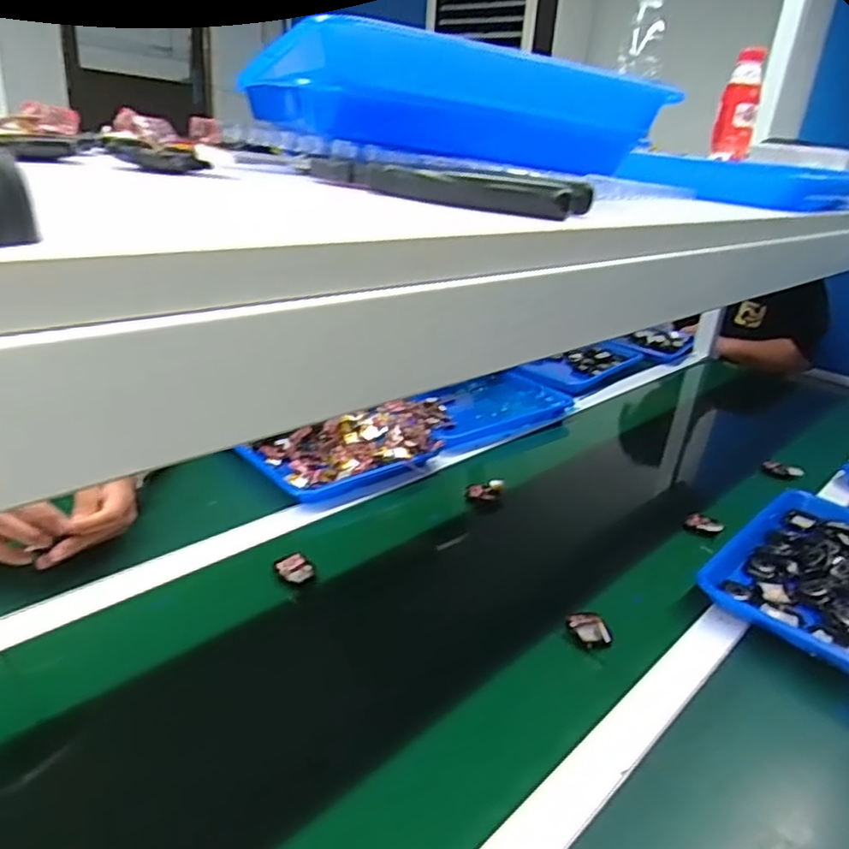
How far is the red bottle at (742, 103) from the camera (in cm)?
115.6
